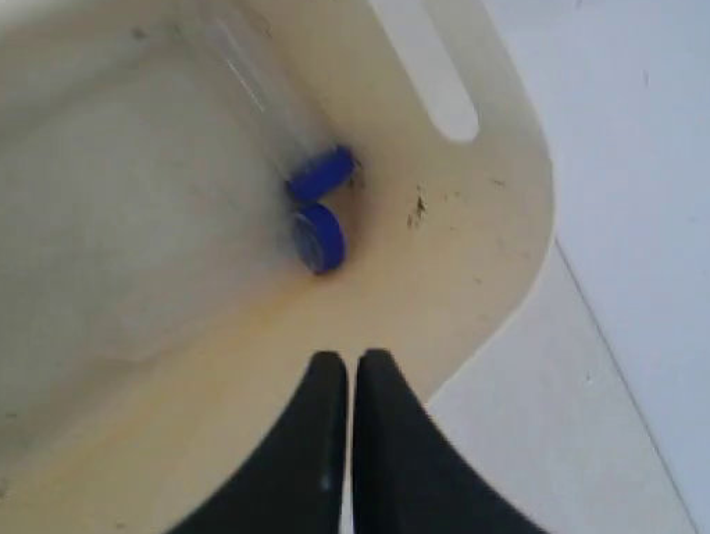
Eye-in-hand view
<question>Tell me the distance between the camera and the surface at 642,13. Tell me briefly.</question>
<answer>Roughly 0.360m.</answer>
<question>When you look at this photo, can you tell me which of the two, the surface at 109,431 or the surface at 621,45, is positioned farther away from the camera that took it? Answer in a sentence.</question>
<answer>It would be the surface at 621,45.</answer>
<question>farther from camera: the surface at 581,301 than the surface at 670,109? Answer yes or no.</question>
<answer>Yes</answer>
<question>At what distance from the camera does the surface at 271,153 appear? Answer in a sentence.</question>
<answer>It's 0.330m away.</answer>
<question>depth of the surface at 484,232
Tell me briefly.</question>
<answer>Estimated at 0.254m.</answer>
